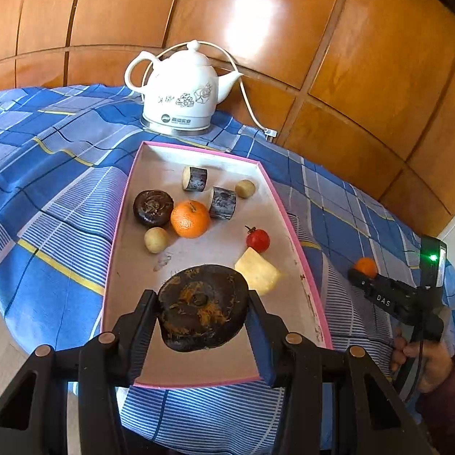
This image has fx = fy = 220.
Prompt: If the white electric kettle were put where the cherry tomato at <258, 239> is and the cherry tomato at <258, 239> where the white electric kettle is, would the cherry tomato at <258, 239> be moving away from the camera?
Response: yes

Prompt: To make the white electric kettle bump the cherry tomato at <258, 239> by a sideways shove, should the shove go rightward or leftward, as the camera sees it?
Response: rightward

Prompt: Imagine walking toward the camera from a point far beyond both objects along its line of sight. Which would you reach first, the dark brown flattened fruit at <203, 307> or the white electric kettle?
Response: the white electric kettle

